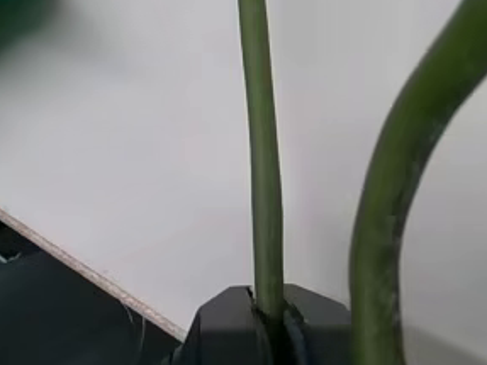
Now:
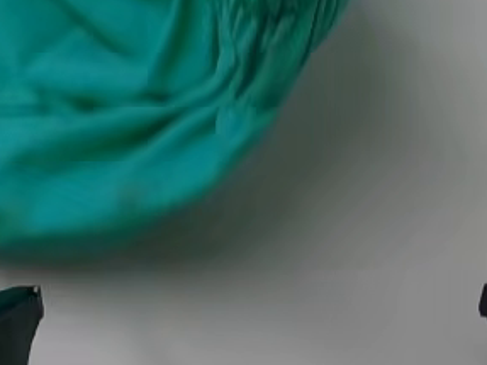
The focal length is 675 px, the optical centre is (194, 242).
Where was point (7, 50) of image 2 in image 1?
out of view
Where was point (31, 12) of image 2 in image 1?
out of view
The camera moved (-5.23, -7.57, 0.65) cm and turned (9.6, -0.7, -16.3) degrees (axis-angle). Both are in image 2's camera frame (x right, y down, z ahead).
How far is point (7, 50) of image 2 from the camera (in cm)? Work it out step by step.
In image 1: out of view, so can't triangulate
Depth ~ 15.8 cm
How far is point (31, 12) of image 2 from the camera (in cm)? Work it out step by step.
In image 1: out of view, so can't triangulate
Depth ~ 16.1 cm
